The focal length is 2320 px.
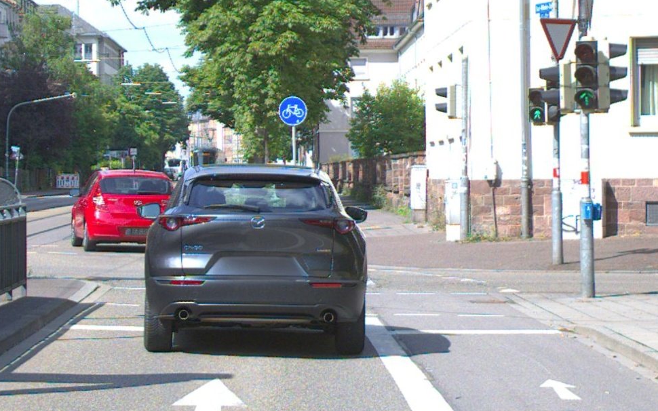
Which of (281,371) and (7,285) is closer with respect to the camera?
(281,371)

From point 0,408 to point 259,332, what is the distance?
15.3ft

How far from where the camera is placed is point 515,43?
40804mm

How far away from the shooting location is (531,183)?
40770 mm

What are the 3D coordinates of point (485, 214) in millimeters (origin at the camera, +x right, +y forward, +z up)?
(2767, 41135, -159)

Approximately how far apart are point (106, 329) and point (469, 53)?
84.3ft

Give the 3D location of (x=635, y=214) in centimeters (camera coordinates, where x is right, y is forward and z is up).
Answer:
(530, 4015, -15)

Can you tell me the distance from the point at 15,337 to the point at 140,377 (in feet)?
7.62

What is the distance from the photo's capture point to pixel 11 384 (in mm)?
15998

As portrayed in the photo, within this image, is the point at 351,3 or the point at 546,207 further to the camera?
the point at 351,3

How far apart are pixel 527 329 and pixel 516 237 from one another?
18.1 metres

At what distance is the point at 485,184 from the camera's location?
41.1 metres

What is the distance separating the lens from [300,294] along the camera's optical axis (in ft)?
58.1

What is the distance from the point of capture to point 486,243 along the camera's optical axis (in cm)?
4042

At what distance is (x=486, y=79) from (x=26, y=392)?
86.1ft

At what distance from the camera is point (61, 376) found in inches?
655

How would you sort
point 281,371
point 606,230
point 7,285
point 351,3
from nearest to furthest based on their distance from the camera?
point 281,371 → point 7,285 → point 606,230 → point 351,3

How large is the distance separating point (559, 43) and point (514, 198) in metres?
2.79

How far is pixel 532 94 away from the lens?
134ft

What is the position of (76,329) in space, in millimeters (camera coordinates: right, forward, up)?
(-2316, 21265, -1126)

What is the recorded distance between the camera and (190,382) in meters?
16.2

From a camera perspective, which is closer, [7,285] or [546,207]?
[7,285]

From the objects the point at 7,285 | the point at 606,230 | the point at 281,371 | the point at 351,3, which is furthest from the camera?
the point at 351,3
